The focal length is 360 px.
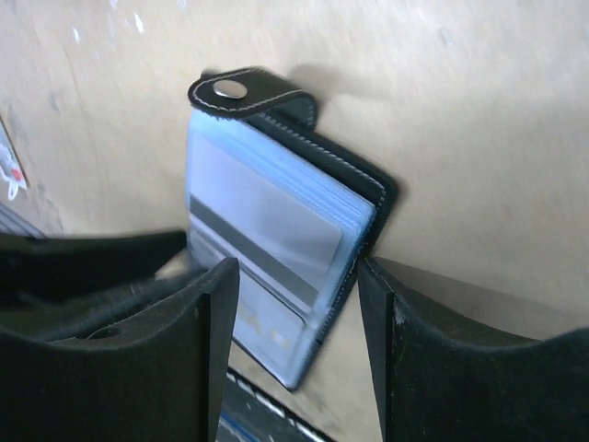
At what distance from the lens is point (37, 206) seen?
43.0 cm

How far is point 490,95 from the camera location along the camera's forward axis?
0.099 meters

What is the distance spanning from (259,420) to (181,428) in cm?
21.8

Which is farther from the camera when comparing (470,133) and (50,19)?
(50,19)

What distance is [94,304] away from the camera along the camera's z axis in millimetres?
163

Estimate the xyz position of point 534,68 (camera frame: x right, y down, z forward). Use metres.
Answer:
(0.060, -0.040, 0.091)

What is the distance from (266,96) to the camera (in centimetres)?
12.6

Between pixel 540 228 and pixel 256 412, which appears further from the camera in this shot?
pixel 256 412

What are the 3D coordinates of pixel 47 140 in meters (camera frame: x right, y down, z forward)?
(-0.228, -0.077, 0.321)

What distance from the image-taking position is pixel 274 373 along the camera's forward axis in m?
0.214

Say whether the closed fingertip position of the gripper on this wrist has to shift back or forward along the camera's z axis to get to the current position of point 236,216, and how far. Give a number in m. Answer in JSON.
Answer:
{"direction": "forward", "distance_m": 0.026}

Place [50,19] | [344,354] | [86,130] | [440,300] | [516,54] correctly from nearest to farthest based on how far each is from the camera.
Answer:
[516,54]
[440,300]
[344,354]
[50,19]
[86,130]

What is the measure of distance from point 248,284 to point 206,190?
53 mm

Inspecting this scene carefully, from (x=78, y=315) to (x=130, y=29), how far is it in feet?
0.471

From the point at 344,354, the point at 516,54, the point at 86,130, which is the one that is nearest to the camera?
the point at 516,54

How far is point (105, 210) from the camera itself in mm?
304

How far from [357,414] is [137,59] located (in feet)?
0.747

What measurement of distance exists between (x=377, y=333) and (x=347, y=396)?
107 mm

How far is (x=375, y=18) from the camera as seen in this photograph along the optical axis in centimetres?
11.0

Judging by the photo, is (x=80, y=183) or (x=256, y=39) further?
(x=80, y=183)

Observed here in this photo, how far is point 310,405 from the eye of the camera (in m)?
0.227

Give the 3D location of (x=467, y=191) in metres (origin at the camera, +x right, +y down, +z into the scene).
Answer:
(0.053, -0.011, 0.114)

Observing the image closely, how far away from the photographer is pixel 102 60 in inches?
8.35

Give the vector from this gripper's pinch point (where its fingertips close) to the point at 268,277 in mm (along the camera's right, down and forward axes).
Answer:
(-15, 10, 29)

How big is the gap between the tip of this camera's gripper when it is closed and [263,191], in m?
0.035

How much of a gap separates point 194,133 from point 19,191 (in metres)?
0.409

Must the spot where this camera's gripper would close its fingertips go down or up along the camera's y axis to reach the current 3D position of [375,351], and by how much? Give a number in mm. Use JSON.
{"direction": "down", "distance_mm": 24}
